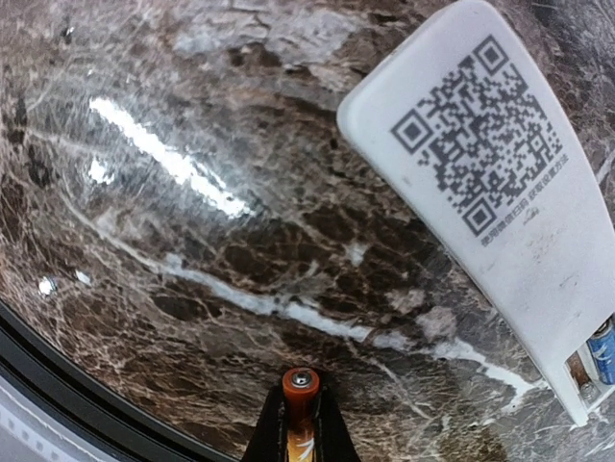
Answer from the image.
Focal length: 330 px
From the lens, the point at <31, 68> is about 0.061 m away.
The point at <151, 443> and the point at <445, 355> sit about 0.122 m from each other.
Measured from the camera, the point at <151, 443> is 0.112 m away.
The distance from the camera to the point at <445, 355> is 0.090 m.
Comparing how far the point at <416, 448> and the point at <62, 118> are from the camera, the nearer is the point at <62, 118>.
